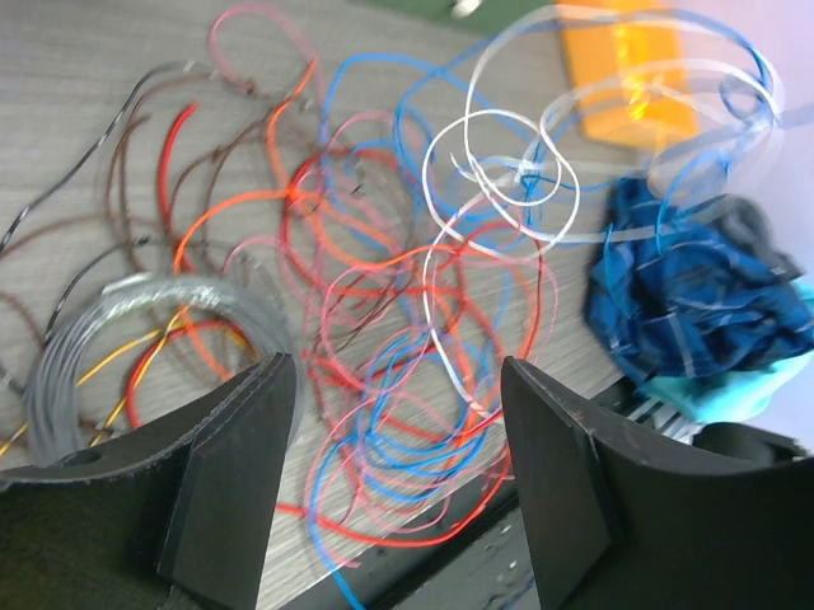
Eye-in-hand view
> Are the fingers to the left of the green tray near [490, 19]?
yes
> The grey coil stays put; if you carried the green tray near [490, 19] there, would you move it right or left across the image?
left
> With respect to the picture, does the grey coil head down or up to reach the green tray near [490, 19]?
up
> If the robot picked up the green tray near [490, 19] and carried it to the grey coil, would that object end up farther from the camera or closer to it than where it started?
closer
